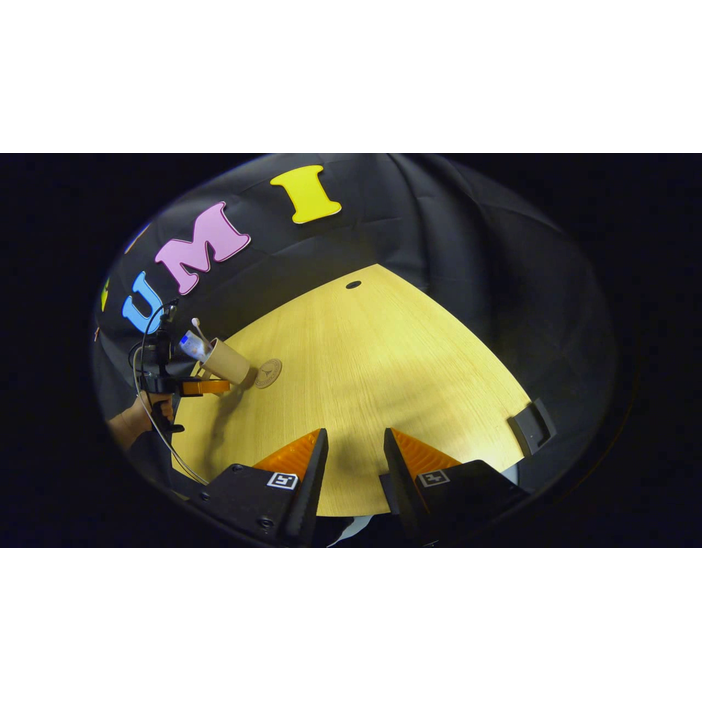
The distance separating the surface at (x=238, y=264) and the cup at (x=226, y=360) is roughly 0.418 m.
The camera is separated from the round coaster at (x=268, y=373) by 0.373 m.
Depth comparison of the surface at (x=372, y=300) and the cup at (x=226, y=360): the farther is the surface at (x=372, y=300).
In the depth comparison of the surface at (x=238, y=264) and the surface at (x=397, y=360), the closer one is the surface at (x=397, y=360).
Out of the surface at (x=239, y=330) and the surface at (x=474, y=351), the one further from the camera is the surface at (x=239, y=330).
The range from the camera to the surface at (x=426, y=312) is 0.307 m.
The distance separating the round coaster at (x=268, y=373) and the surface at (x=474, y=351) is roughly 0.408 m.
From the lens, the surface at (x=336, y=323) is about 0.405 m away.
